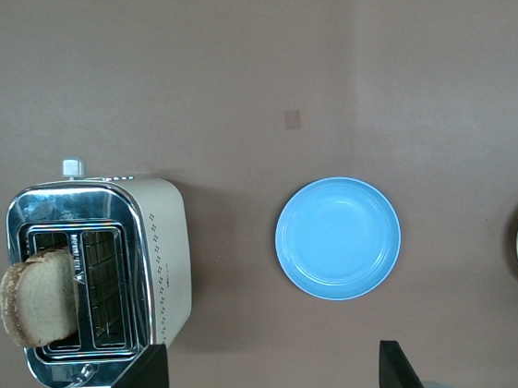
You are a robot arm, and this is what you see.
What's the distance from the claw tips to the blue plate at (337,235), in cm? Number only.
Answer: 42.6
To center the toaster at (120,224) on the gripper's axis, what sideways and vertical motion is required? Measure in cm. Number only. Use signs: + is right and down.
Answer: (-18.8, -3.1)
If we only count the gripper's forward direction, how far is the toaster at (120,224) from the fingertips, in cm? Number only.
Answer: 23.5
